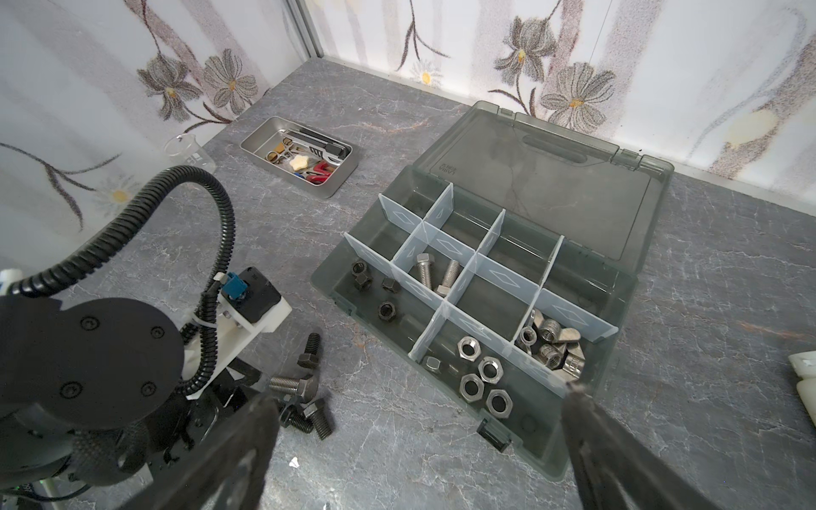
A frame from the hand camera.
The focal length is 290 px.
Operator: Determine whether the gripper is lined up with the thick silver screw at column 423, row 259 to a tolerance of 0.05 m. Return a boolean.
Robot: False
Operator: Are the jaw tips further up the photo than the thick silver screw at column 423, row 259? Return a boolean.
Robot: False.
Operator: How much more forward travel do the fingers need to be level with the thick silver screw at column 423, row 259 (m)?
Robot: About 0.248 m, forward only.
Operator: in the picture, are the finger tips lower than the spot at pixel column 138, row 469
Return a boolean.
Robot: False.
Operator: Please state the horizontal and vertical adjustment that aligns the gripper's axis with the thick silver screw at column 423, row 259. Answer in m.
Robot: Move 0.009 m right and 0.082 m down.
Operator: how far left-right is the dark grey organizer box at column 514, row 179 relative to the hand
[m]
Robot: That's 0.143 m right.
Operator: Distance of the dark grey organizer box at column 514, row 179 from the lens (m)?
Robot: Close to 0.422 m.
